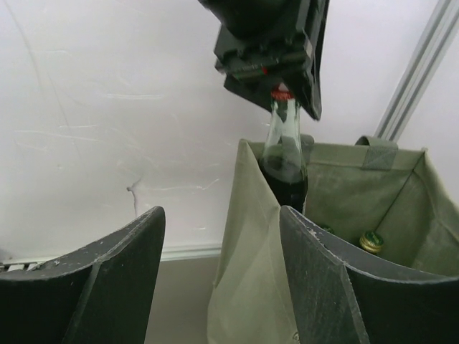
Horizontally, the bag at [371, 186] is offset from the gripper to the right.
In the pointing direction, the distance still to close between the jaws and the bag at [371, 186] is 146 mm.
